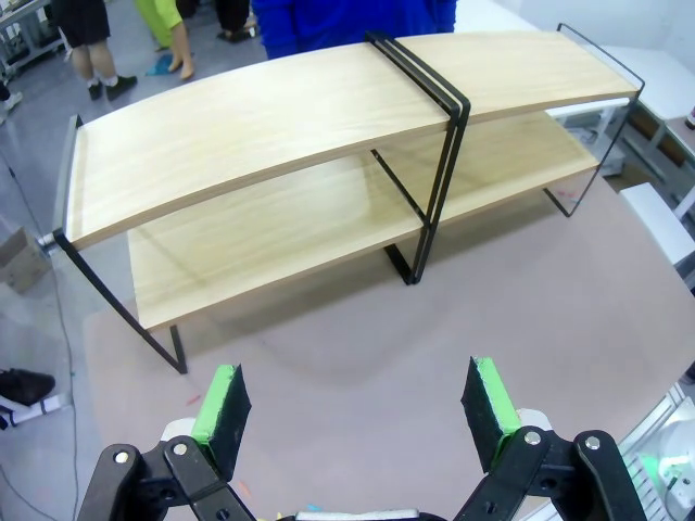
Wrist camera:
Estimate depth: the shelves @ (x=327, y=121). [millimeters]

Roughly 378 mm

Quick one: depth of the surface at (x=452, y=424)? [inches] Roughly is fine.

Roughly 22 in

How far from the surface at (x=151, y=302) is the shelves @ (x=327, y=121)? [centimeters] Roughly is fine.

Roughly 32 cm

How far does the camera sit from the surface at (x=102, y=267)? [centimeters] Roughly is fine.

Roughly 145 cm

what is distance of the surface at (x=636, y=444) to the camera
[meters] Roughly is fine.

Roughly 0.50 m

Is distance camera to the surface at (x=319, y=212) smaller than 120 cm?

Yes

